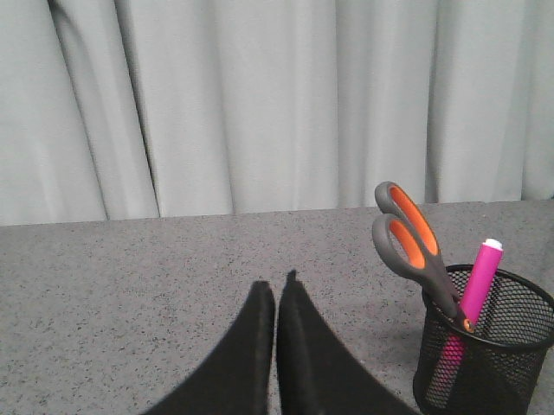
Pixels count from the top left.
* **pixel (x=337, y=224) camera depth:** 59.4 centimeters
* **pixel (x=469, y=221) distance from viewpoint:** 59.9 centimeters
* **farther of pixel (x=255, y=387) and pixel (x=285, y=205):** pixel (x=285, y=205)
* **closest to lens, pixel (x=404, y=221) or pixel (x=290, y=36):** pixel (x=404, y=221)
* **pixel (x=495, y=169) z distance from camera:** 63.2 centimeters
